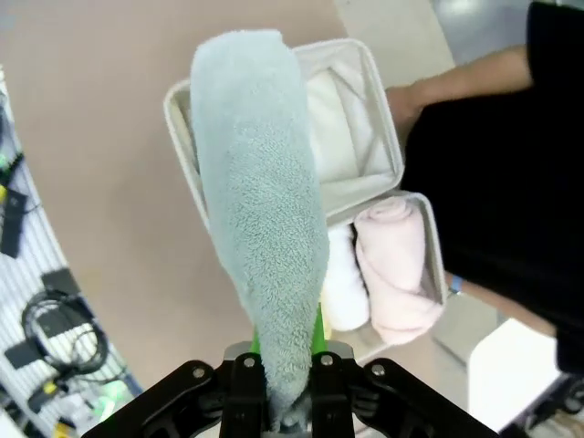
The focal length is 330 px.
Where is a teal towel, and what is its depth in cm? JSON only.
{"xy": [248, 91], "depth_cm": 14.3}
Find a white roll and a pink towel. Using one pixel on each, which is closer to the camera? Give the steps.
White roll: at (345, 301), depth ≈ 51.4 cm
Pink towel: at (390, 228), depth ≈ 40.1 cm
Compare the depths: 40.1 < 51.4
Closer to the camera: pink towel
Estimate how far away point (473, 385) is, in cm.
79.6
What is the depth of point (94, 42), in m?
0.41
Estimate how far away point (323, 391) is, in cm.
9.0
